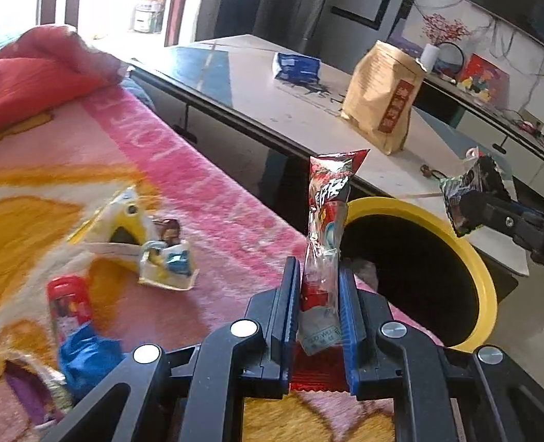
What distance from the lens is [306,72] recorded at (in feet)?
3.183

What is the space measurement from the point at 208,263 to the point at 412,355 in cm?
21.7

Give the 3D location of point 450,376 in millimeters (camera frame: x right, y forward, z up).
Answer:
(44, 65, -41)

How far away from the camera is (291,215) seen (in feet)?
2.733

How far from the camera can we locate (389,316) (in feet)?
0.289

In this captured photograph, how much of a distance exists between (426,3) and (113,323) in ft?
7.880

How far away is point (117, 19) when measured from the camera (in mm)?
2196

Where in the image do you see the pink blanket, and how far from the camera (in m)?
(196, 172), 0.343 m

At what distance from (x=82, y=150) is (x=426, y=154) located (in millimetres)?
851

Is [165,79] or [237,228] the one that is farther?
[165,79]

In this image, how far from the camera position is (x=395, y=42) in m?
1.861

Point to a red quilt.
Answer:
[11,93]

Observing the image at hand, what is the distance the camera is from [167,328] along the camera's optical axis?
21.7 cm

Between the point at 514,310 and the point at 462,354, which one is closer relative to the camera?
the point at 462,354

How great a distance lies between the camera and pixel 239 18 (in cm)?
171.1

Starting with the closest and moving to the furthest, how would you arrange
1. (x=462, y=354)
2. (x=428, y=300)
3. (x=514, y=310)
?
(x=462, y=354) < (x=428, y=300) < (x=514, y=310)

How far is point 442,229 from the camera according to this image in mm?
461

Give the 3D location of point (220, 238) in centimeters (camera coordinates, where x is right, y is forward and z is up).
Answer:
(-4.7, 29.0, -1.6)

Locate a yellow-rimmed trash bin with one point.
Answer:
(481, 263)

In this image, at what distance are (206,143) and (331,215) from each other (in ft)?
2.679
